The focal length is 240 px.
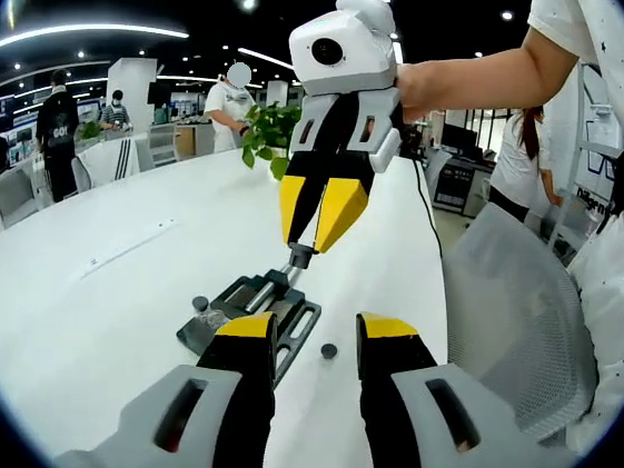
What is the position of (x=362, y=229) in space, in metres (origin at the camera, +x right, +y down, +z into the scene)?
(0.120, -0.010, 0.559)

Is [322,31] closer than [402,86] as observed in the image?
Yes

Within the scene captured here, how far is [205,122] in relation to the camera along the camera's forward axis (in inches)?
162.62

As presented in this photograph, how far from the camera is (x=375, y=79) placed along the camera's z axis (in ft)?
0.49

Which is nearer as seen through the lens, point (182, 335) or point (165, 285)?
point (182, 335)

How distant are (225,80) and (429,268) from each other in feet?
5.79

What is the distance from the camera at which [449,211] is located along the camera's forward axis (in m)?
2.65

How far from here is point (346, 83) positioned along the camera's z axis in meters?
0.16

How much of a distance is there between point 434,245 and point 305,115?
1.523 ft

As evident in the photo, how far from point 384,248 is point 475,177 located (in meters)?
2.66

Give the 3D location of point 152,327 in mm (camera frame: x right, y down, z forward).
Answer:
(-217, 133, 251)

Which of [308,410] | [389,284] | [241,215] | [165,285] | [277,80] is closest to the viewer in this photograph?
[308,410]

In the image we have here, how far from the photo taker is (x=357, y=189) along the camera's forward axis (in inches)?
5.86

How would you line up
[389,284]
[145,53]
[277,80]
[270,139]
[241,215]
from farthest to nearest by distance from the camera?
[277,80]
[145,53]
[270,139]
[241,215]
[389,284]

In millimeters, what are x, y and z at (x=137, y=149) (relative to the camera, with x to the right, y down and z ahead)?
(-887, -409, 893)

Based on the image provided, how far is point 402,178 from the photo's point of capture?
1.06 m

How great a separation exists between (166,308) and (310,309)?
21.5 centimetres

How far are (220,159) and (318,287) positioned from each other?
1.04 metres

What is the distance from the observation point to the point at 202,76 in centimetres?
430.1

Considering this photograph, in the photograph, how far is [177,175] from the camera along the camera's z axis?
86.2 centimetres

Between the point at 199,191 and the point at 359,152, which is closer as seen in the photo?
the point at 359,152

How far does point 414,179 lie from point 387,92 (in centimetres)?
104.4

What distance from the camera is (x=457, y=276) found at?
363 millimetres
